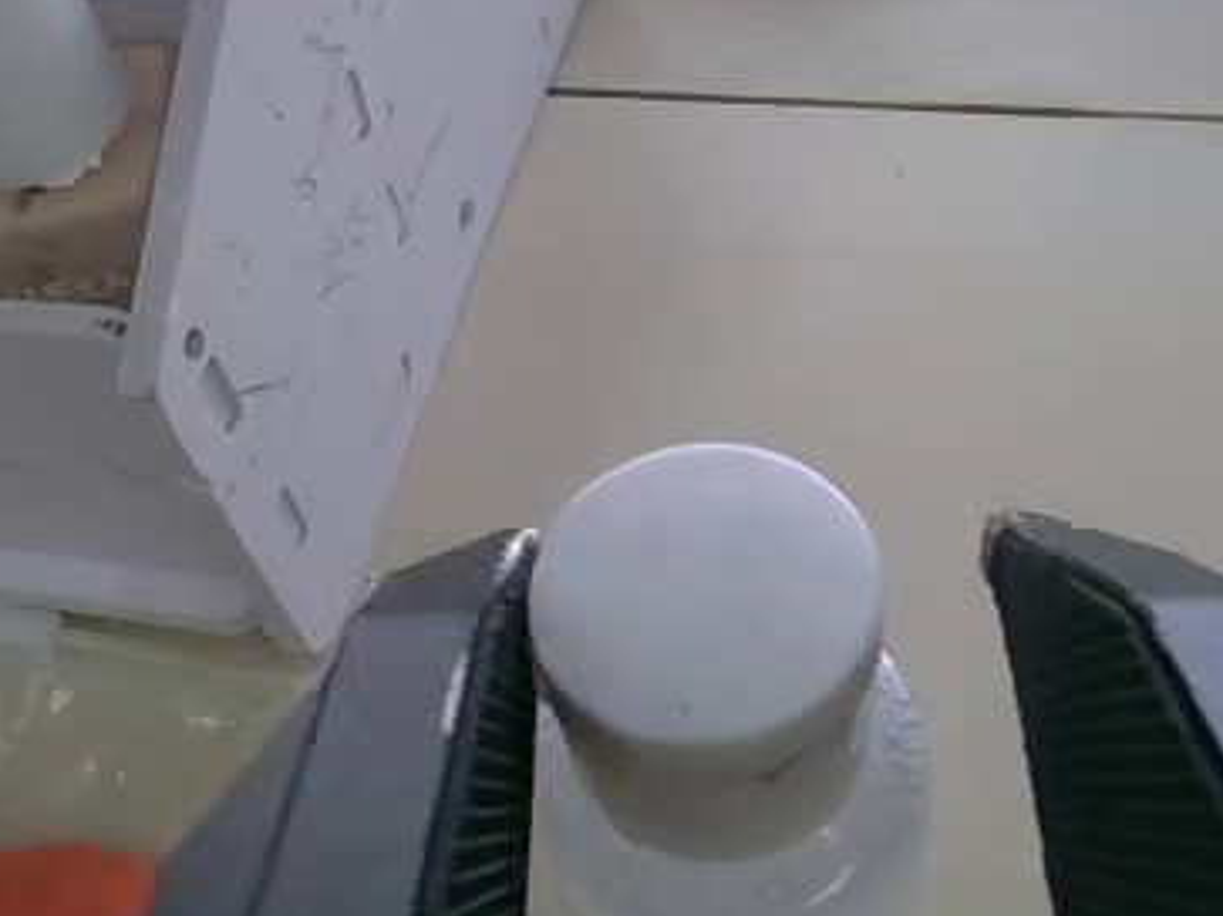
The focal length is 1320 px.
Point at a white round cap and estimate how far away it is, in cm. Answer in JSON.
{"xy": [702, 601], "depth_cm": 8.5}
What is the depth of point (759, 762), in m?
0.086
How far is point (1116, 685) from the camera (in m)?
0.076
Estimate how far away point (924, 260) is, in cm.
22.7
